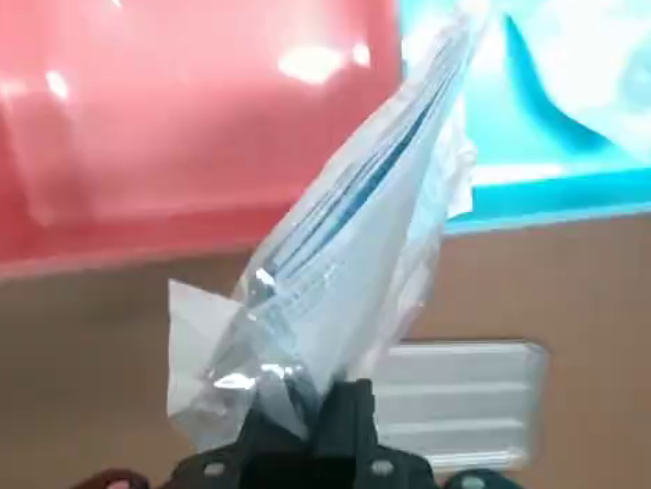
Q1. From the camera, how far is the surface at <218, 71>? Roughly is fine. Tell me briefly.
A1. The range from the camera to the surface at <218, 71> is 44 cm.

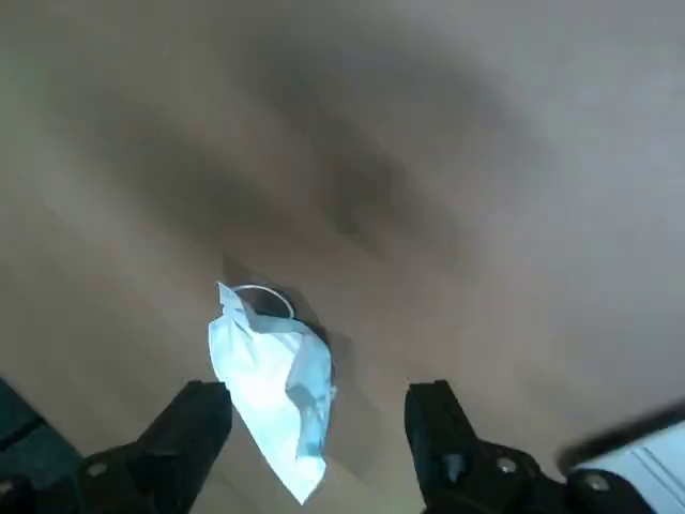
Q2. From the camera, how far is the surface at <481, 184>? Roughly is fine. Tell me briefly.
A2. The range from the camera to the surface at <481, 184> is 25 cm.

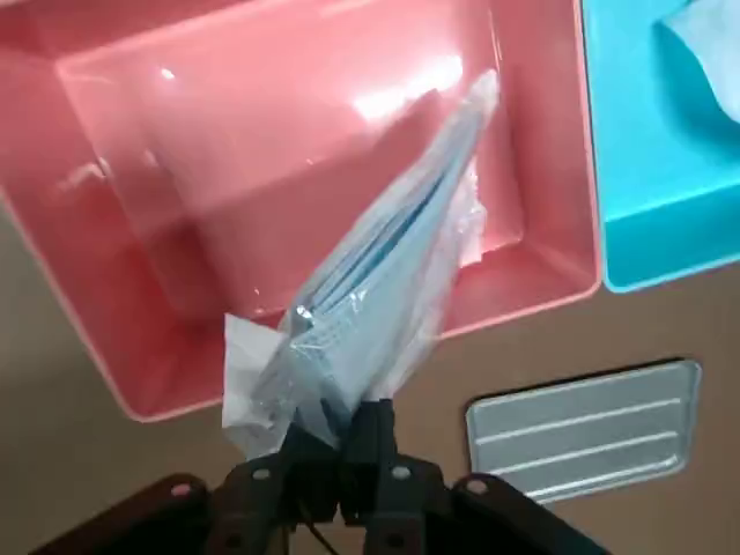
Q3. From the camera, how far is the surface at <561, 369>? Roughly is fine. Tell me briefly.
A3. The range from the camera to the surface at <561, 369> is 43 cm.

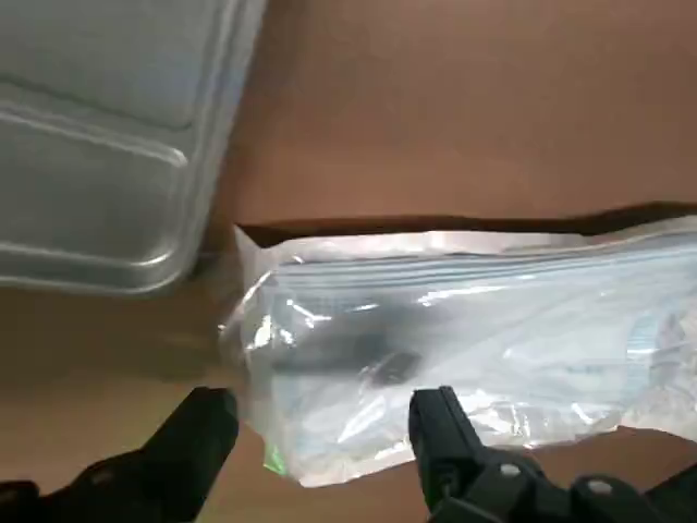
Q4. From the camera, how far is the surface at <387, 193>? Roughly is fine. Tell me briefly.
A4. The range from the camera to the surface at <387, 193> is 14 cm.

